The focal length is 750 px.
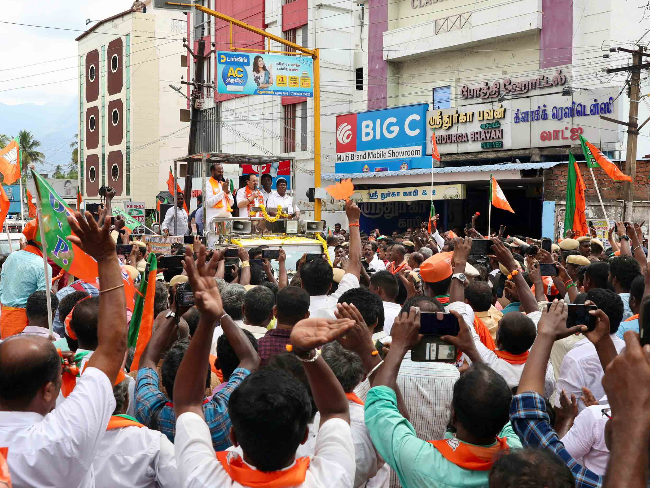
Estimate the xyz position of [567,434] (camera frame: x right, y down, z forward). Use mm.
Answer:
(1057, 829, 3216)

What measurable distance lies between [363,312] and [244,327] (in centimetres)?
104

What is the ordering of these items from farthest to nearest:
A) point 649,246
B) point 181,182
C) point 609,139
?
point 181,182
point 609,139
point 649,246

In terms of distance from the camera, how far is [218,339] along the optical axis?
4.19 m

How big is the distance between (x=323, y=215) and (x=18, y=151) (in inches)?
844

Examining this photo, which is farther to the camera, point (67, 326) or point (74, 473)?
point (67, 326)

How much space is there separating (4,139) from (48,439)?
77558 millimetres

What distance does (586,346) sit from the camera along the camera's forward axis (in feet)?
14.2

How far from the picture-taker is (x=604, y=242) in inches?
633

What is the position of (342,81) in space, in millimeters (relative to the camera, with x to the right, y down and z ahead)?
(786, -7135, 32914)

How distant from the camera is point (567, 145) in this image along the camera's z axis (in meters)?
21.5

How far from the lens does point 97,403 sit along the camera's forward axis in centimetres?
258

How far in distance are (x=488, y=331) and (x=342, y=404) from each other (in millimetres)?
2681

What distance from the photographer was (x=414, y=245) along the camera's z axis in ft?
40.6

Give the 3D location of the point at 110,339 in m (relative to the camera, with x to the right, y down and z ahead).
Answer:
(-0.80, 0.35, 2.79)

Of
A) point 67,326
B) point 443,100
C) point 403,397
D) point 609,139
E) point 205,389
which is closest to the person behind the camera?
point 205,389

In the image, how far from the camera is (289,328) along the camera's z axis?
441 cm

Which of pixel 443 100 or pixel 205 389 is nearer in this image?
pixel 205 389

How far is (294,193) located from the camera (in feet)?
110

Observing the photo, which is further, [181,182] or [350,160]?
[181,182]

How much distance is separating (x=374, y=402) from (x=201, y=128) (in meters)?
39.6

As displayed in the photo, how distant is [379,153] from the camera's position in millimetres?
27398

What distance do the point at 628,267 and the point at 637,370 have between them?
4925 millimetres
